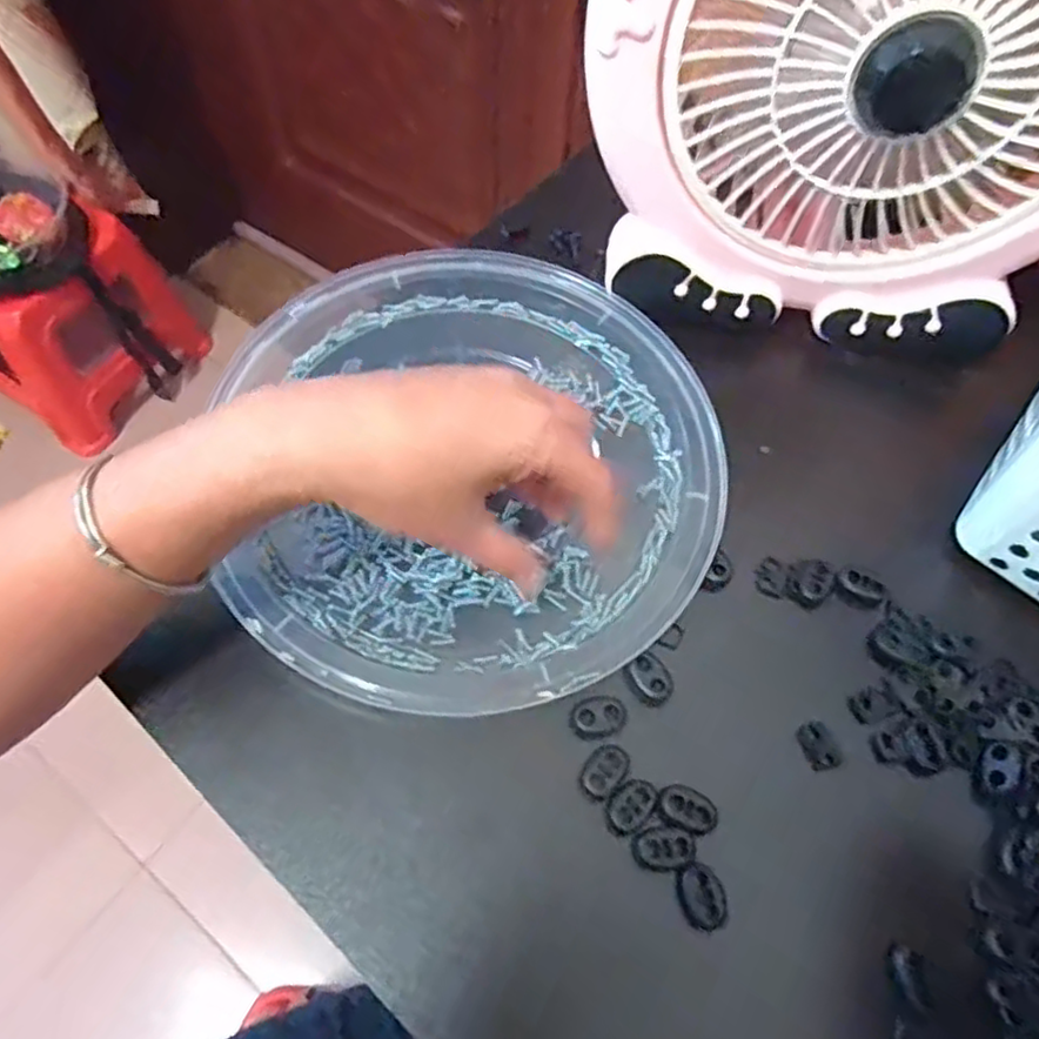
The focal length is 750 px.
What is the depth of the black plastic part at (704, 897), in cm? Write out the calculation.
Edges: (701, 862), (701, 932)
Real size ≈ 2.5 cm
Apparent size = 932 - 862 = 70 px
Distance from the camera = focal length × real size / apparent size = 750 × 2.5 / 70 = 26.8 cm
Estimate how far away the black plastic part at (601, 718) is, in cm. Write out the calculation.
Edges: (568, 718), (627, 718)
Real size ≈ 2.4 cm
Apparent size = 627 - 568 = 59 px
Distance from the camera = focal length × real size / apparent size = 750 × 2.4 / 59 = 30.5 cm
